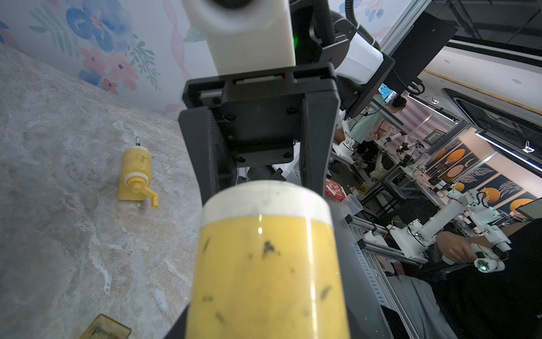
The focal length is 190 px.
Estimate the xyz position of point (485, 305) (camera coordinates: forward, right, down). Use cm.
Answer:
(66.3, 76.5, 43.5)

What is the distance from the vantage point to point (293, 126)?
133mm

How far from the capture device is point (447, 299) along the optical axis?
2.460ft

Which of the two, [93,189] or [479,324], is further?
[479,324]

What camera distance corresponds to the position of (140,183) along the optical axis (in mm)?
323

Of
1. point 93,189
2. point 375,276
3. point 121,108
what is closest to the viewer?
point 93,189

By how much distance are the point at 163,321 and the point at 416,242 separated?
952mm

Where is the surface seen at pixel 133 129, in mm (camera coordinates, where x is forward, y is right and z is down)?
(487, -343, -103)

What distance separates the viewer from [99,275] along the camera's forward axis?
0.272m

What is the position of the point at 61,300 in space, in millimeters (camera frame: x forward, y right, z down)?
(237, -259, 150)

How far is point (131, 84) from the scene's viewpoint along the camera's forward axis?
575 millimetres

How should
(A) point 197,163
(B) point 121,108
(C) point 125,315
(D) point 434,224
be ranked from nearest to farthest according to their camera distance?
(A) point 197,163, (C) point 125,315, (B) point 121,108, (D) point 434,224

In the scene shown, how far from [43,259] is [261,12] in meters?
0.384

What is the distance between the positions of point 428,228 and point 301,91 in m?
0.966

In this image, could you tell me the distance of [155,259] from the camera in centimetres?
32.2

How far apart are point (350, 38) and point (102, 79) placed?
0.683m

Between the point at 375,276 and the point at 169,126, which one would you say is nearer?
the point at 169,126

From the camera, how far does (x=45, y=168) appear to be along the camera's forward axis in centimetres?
32.3

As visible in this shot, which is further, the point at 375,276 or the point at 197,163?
the point at 375,276

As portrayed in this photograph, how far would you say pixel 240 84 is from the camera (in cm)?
11.8

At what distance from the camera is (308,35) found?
0.609 ft

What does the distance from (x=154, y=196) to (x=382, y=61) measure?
0.484 metres

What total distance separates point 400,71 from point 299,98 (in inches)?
32.90
